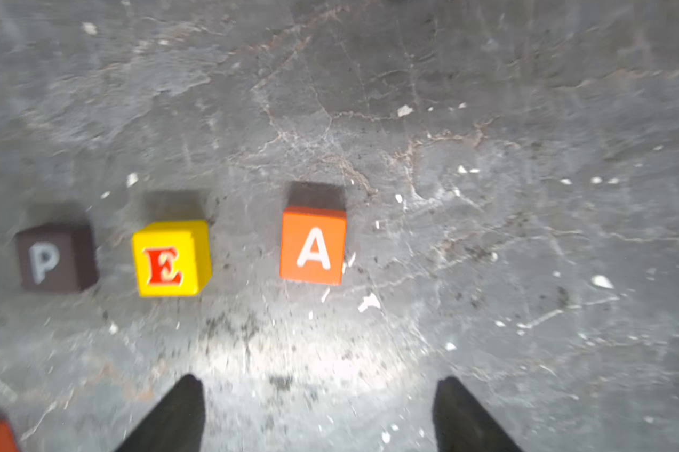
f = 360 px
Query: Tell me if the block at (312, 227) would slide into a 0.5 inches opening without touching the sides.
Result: No
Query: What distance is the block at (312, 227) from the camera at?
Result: Approximately 16.3 centimetres
